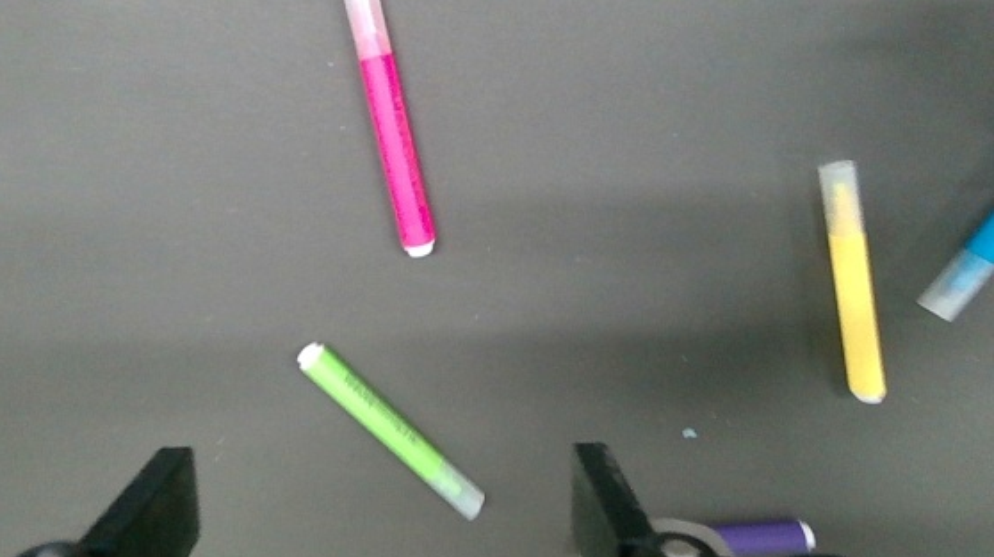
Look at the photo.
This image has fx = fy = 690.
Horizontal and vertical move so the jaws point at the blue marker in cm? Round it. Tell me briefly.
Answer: About 29 centimetres right and 3 centimetres up.
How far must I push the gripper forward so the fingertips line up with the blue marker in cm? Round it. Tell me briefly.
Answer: About 19 centimetres.
